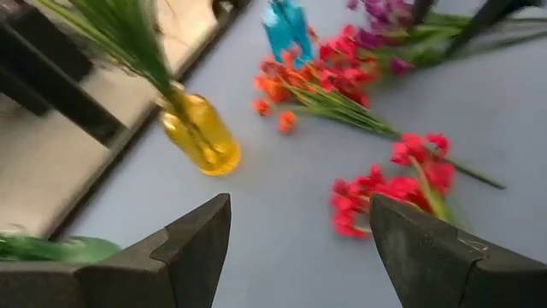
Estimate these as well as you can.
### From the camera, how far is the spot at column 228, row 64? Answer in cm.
49.9cm

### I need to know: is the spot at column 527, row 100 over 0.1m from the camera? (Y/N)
Y

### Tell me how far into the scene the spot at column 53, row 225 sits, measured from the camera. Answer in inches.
15.1in

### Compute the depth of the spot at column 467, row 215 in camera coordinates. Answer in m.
0.269m

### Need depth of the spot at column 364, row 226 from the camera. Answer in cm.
28.9cm

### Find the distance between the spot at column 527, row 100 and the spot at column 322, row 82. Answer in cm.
23.5cm

